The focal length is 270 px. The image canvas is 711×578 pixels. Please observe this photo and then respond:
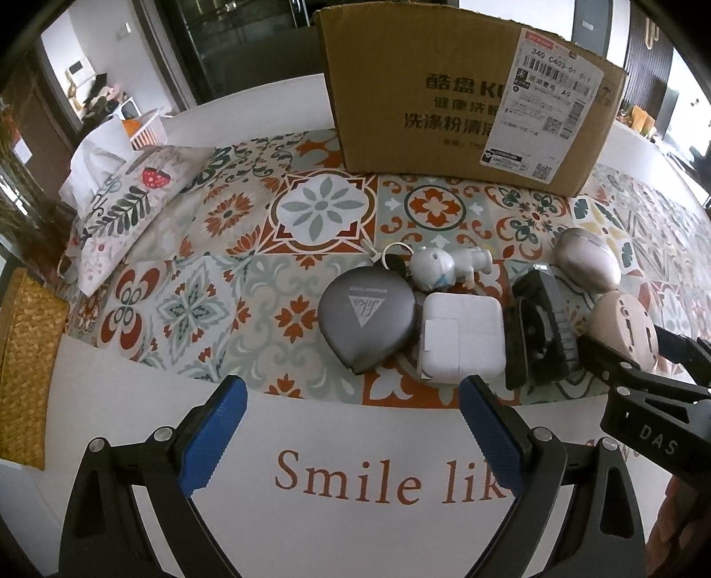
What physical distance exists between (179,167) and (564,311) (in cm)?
37.9

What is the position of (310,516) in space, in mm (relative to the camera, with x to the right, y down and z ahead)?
(-23, 118, 116)

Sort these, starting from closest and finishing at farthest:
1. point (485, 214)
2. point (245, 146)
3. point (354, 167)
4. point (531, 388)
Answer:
1. point (531, 388)
2. point (485, 214)
3. point (354, 167)
4. point (245, 146)

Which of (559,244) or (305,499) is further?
(559,244)

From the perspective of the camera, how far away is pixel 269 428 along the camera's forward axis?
14.2 cm

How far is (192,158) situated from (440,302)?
1.026 feet

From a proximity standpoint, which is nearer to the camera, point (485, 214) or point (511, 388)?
point (511, 388)

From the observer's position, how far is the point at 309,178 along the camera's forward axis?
233 millimetres

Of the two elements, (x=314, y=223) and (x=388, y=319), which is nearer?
(x=388, y=319)

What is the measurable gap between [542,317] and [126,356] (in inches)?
12.00

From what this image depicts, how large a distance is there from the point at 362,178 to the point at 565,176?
18.9cm

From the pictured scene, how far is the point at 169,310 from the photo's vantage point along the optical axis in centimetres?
18.9

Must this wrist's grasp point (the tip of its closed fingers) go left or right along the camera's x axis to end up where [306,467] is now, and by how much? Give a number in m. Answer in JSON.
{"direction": "left", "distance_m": 0.025}

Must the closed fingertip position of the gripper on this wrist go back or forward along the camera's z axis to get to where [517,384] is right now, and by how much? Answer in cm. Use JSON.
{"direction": "back", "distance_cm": 2.2}

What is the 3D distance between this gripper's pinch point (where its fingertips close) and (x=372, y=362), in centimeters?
1.2

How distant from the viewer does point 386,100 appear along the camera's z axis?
15.9 cm

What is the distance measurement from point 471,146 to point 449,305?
14.2 cm

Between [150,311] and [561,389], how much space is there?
31.6cm

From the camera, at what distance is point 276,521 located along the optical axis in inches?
4.55

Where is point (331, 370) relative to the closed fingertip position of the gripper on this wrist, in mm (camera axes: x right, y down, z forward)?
(-12, 4, 23)

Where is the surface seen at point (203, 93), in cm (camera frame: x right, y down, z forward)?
(-90.8, -127.8, 111.2)

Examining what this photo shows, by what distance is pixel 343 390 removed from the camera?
148mm

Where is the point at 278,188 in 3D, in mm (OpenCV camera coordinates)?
(-69, -106, 233)

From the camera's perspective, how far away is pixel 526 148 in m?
0.16

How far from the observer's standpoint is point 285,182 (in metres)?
0.23

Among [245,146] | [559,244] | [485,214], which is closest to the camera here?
[559,244]

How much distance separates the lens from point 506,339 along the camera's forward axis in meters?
0.12
